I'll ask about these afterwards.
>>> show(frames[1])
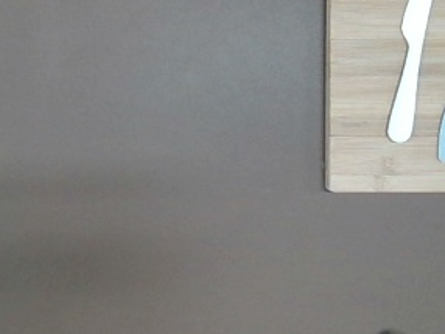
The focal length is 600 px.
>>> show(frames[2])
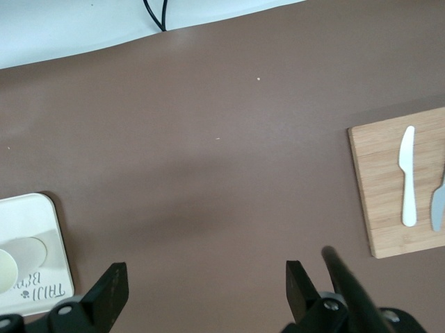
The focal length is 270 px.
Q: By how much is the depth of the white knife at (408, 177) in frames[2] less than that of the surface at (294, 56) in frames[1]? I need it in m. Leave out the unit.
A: 0.142
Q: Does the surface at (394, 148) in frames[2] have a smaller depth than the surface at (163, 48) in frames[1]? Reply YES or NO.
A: YES.
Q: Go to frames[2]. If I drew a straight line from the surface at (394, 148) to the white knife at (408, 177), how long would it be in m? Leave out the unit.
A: 0.055
